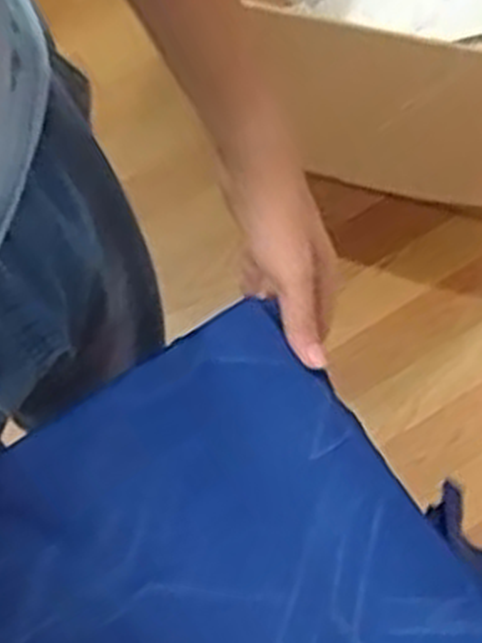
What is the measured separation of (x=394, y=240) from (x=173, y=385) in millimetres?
1049

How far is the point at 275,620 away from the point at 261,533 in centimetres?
5.3

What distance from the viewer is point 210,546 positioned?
618mm

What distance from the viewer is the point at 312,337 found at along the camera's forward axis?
26.18 inches

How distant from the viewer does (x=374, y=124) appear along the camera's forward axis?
136.4 cm

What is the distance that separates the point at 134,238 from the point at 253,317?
0.127 m

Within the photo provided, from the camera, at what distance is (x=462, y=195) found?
4.570ft

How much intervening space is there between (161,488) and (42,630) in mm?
110

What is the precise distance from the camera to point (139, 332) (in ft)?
2.849

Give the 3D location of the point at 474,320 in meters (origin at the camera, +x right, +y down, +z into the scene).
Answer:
(0.342, 0.000, 1.541)

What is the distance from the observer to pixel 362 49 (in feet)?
4.435

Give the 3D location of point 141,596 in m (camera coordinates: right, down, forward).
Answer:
(-0.059, 0.161, 0.603)

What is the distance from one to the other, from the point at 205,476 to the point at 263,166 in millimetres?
185

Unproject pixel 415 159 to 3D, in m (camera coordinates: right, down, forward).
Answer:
(0.221, -0.199, 1.365)

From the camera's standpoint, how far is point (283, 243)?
2.115ft

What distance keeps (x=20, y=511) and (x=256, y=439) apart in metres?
0.150

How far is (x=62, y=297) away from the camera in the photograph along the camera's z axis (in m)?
0.650

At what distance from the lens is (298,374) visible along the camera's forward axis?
2.183ft
